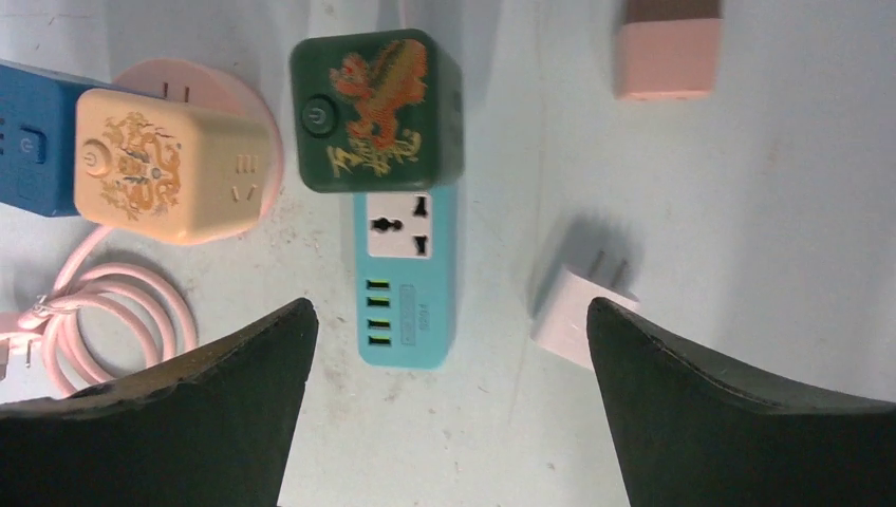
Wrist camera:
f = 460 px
Is the plug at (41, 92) in the direction the gripper goes when it moves left in the camera image?
Yes.

Between the claim that the plug is further left than the green cube at (377, 99) and the claim that the green cube at (377, 99) is further left than the plug, which is mistaken, the first claim or the second claim?
The second claim.

A scan reads the image's pixels row by row starting from the top. Which does it reach first, the power strip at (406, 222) or the green cube at (377, 99)?
The green cube.

With y pointing up, when moving the mouse from the green cube at (377, 99) to the power strip, is the vertical offset negative or positive?
Negative.

